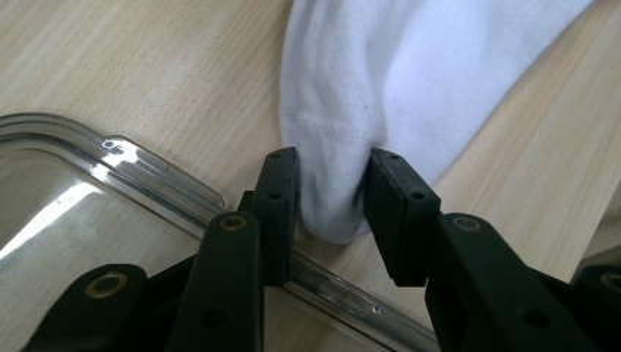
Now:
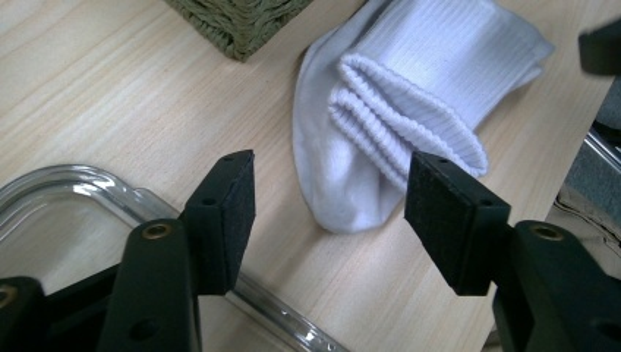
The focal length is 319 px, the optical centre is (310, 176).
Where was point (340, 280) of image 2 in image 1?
hidden
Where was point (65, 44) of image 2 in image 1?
out of view
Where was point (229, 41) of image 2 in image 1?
out of view
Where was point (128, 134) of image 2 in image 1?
[89, 67]
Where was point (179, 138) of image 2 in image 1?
[155, 67]
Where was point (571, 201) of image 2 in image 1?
out of view
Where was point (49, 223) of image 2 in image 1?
[10, 189]
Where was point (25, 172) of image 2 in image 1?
out of view
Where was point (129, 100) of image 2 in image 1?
[84, 22]
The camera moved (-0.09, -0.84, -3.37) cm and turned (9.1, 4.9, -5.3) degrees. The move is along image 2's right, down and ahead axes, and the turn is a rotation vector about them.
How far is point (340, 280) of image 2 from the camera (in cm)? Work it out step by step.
Match in image 1: hidden, so can't triangulate
Estimated depth ~ 14.3 cm
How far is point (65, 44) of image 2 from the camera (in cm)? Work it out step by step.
Match in image 1: out of view, so can't triangulate
Estimated depth ~ 14.0 cm
